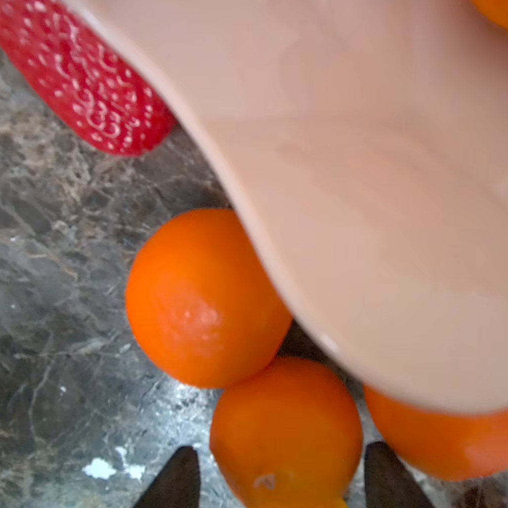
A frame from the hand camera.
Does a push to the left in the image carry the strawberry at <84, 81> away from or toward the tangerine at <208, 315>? away from
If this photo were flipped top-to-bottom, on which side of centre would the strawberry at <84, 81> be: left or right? left
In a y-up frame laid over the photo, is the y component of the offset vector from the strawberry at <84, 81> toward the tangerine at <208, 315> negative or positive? negative
